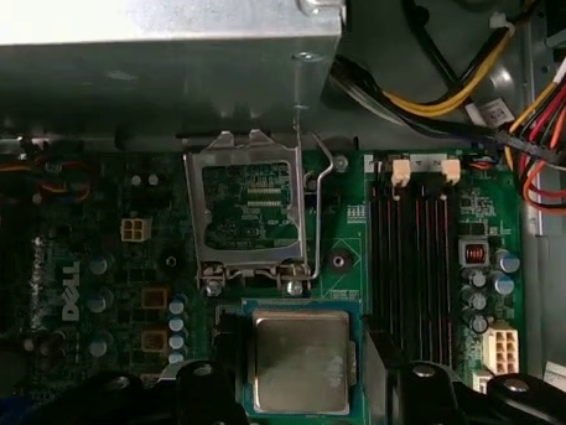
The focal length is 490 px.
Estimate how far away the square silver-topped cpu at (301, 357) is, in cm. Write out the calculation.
Real span ≈ 3.2 cm
Edge pixels: (300, 412), (302, 309)
Span in pixels = √((302 − 300)² + (412 − 309)²) = 103 px
Depth = focal length × real span / span in pixels = 490 × 3.2 / 103 = 15.2 cm
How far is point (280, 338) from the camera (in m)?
0.15
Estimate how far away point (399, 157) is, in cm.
21.4
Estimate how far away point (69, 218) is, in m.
0.22
